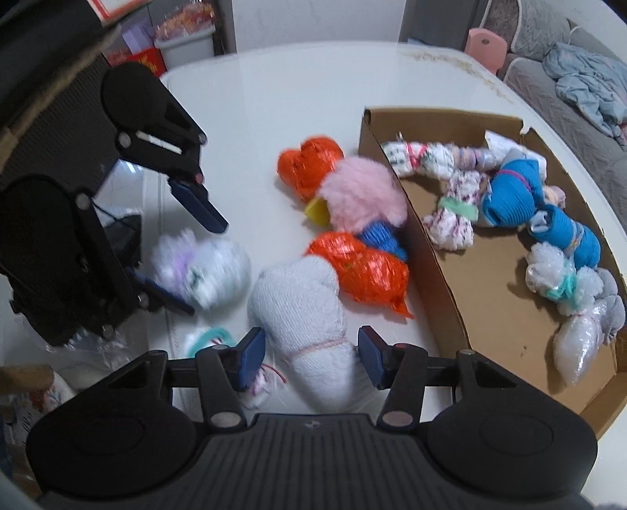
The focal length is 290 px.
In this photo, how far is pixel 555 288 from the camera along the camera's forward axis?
147 millimetres

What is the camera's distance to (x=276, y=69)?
30.9cm

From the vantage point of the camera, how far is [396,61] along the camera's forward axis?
325 mm

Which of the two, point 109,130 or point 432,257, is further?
point 432,257

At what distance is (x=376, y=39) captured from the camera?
850 mm

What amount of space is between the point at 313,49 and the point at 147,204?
1.156 ft

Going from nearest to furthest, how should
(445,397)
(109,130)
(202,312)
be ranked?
(109,130) < (445,397) < (202,312)

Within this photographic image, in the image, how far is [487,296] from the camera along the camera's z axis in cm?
17.6

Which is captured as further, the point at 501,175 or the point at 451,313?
the point at 501,175

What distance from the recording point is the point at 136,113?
100 millimetres

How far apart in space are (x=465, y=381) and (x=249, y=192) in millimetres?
197

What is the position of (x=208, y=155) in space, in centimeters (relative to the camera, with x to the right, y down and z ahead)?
(-10.1, -10.8, 23.2)

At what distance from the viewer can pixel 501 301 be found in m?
0.17

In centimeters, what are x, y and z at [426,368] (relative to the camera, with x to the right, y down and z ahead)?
(3.4, 2.9, 7.8)

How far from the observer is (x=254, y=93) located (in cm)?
28.0

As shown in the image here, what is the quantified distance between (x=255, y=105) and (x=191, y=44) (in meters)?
0.84

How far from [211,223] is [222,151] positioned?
106 mm

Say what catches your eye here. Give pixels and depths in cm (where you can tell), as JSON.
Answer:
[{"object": "shallow cardboard tray", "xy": [443, 290], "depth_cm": 14.7}, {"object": "purple band", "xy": [185, 265]}]
